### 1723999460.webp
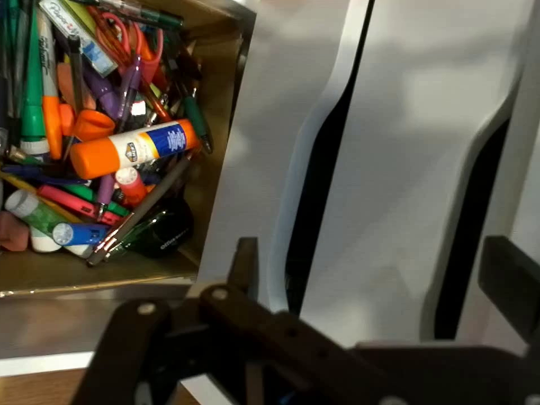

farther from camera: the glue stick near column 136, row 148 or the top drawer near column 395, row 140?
When the glue stick near column 136, row 148 and the top drawer near column 395, row 140 are compared by camera distance, the farther is the glue stick.
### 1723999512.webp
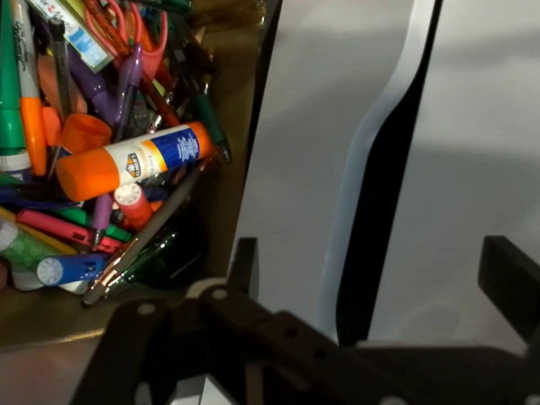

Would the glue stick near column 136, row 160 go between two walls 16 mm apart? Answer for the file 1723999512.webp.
no
